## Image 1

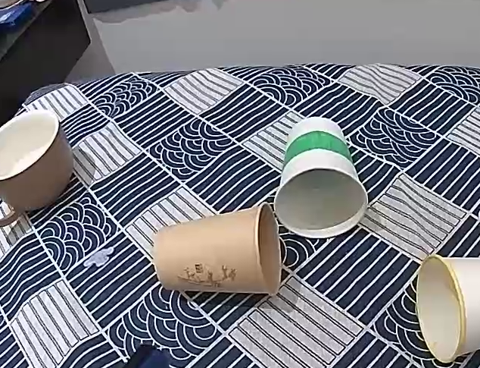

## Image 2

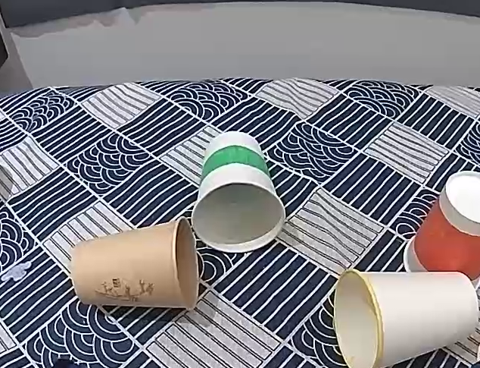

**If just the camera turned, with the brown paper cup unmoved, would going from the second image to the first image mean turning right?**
no

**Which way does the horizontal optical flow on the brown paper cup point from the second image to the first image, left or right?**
right

